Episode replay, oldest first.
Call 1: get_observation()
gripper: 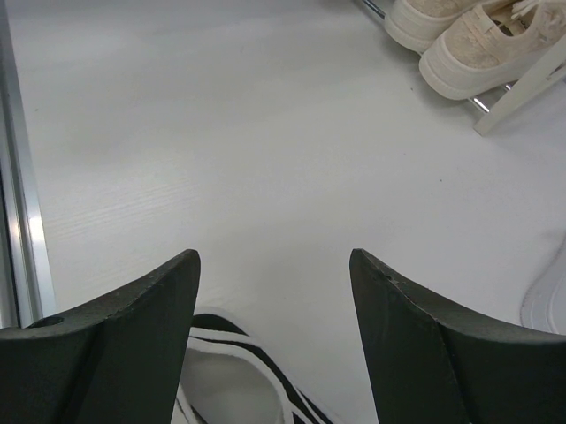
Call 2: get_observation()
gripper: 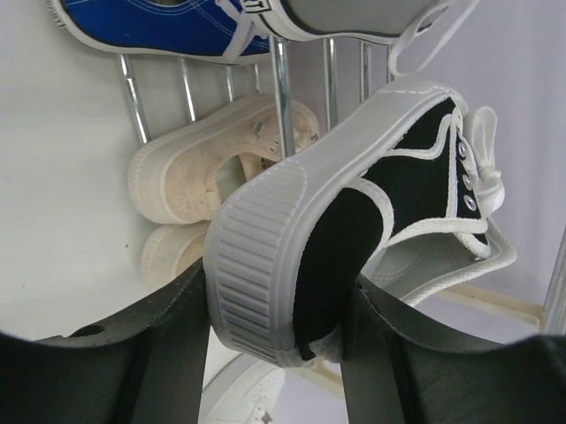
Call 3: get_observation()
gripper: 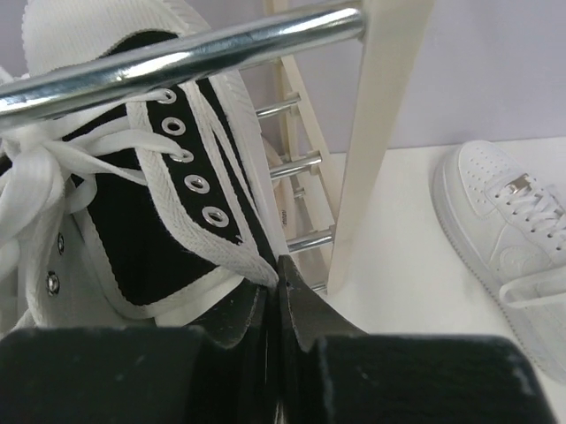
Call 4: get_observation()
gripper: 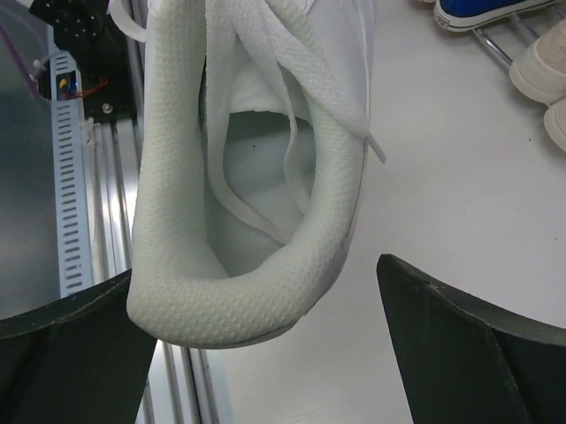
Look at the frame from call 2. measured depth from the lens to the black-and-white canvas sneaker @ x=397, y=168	15 centimeters.
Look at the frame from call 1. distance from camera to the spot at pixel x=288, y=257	34 centimeters.
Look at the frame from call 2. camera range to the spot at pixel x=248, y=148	30 centimeters.
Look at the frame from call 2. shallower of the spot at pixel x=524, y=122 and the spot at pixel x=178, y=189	The spot at pixel x=178, y=189.
